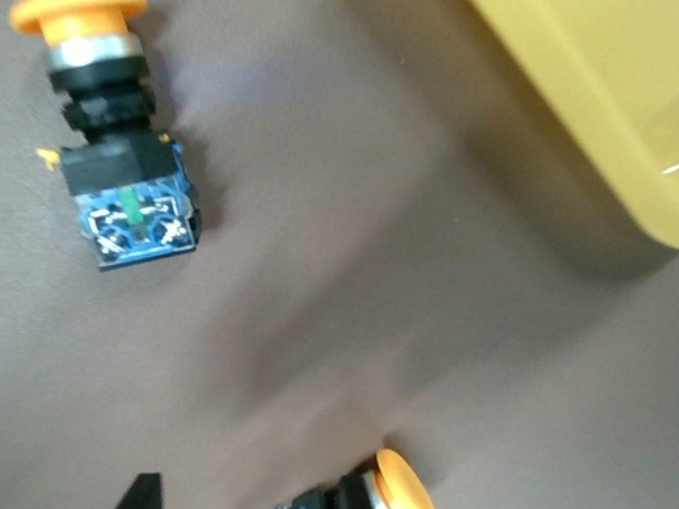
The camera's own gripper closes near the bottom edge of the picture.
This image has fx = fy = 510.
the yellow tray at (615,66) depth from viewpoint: 17.8 centimetres.
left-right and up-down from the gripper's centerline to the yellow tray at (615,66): Right 12.7 centimetres, then up 14.6 centimetres.
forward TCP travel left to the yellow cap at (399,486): 3.9 centimetres.
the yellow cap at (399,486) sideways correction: Right 5.6 centimetres.
